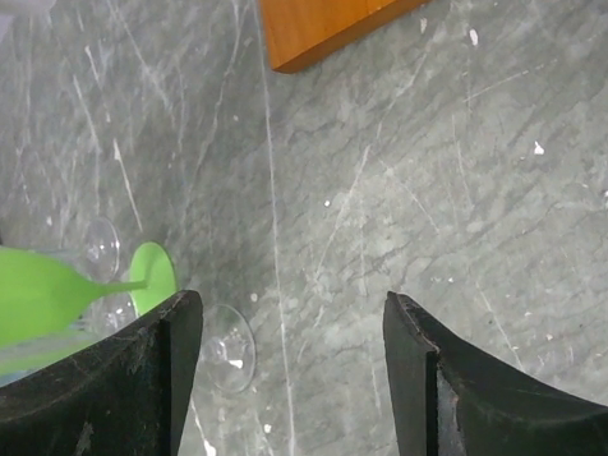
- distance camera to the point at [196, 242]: 0.450m.
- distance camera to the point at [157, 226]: 0.488m.
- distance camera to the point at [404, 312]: 0.121m.
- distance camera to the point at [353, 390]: 0.342m.
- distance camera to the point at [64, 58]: 0.605m.
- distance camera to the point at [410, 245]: 0.309m.
